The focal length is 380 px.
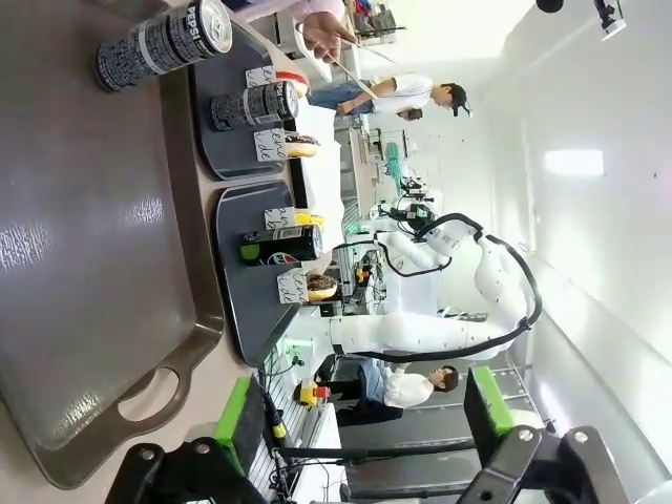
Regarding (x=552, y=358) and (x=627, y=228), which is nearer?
(x=627, y=228)

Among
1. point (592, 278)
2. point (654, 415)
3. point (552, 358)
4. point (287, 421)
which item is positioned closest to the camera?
point (287, 421)

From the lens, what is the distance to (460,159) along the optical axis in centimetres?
412.9

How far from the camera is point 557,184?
2856 millimetres

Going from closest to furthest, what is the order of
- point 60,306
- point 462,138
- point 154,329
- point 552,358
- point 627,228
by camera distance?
point 60,306 → point 154,329 → point 627,228 → point 552,358 → point 462,138

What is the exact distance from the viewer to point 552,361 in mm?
3135

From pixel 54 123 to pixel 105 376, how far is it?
0.662 feet

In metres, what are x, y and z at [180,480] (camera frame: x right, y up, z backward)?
(-0.042, -0.054, -0.081)

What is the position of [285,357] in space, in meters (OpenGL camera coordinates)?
(-0.177, -0.260, -1.115)

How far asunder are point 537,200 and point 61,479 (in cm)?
379.4

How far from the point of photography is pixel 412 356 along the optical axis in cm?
106.2

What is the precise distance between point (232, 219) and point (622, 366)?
2.671 metres

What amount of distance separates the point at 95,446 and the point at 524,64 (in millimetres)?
3969

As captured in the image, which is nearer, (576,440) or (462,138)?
(576,440)

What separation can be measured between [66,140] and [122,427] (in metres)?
0.229

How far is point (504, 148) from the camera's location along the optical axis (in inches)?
149.05

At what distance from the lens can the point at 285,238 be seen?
525mm

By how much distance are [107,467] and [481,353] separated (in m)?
0.945

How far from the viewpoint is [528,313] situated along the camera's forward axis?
0.982m

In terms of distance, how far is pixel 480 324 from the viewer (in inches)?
39.75

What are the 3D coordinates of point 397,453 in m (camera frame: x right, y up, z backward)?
(0.113, -0.383, -0.733)

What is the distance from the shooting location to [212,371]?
0.435 metres

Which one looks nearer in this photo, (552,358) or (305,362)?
(305,362)
